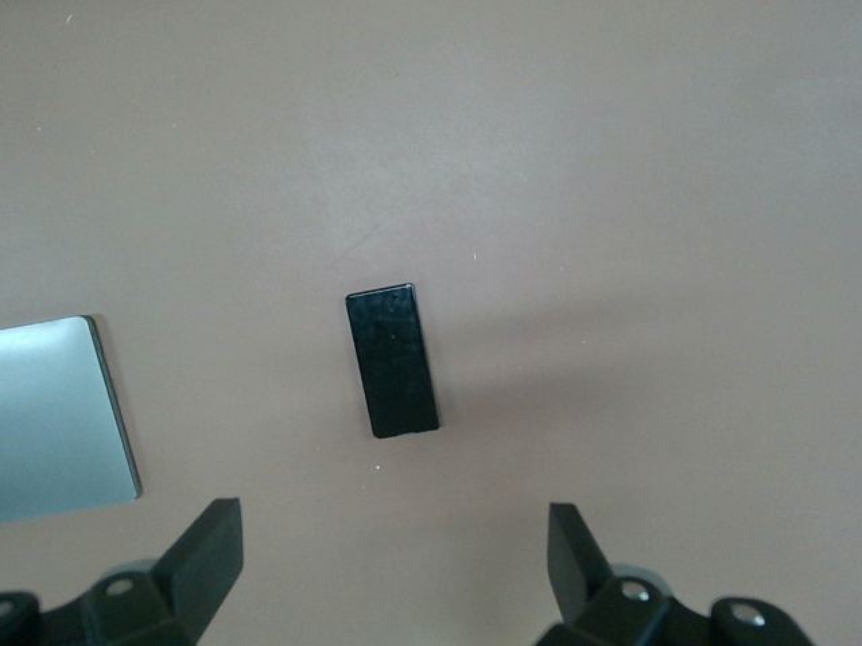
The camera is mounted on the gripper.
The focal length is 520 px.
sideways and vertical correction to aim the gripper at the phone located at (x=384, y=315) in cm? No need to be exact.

left 4, up 3

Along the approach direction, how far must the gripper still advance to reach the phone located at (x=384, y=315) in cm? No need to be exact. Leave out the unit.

39

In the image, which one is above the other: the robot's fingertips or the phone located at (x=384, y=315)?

the phone located at (x=384, y=315)

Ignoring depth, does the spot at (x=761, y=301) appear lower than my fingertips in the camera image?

no

